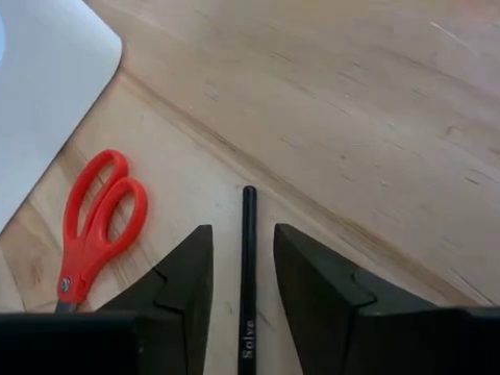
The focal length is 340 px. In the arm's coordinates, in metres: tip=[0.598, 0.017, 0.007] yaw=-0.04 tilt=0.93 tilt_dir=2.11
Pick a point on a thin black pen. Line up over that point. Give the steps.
Thin black pen: at (246, 261)
Going straight down, the gripper lands at: (271, 249)
Gap right in the picture ≈ -0.009 m
Gap up in the picture ≈ -0.004 m
Picture right, in the arm's axes = (cos(yaw), sin(yaw)) = (cos(-0.04), sin(-0.04)) = (0.999, -0.040)
Picture up, in the arm's axes = (-sin(yaw), cos(yaw)) = (0.040, 0.999)
Move = gap right × picture right + gap up × picture up = -0.009 × (0.999, -0.040) + (-0.004) × (0.040, 0.999) = (-0.009, -0.004) m
Target = tip + move = (0.598, 0.017) + (-0.009, -0.004) = (0.589, 0.013) m
Length of the move = √((-0.009)² + (-0.004)²) = 0.010 m
Already lined up (within 0.02 m)? 0.010 < 0.02, so yes
